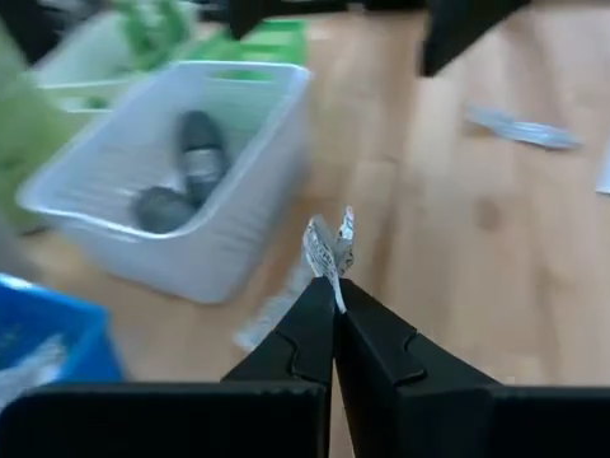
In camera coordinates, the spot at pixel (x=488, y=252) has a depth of 29 centimetres.
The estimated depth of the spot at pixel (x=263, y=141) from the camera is 27 centimetres.
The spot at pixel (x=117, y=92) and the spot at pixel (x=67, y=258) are 17 centimetres apart.
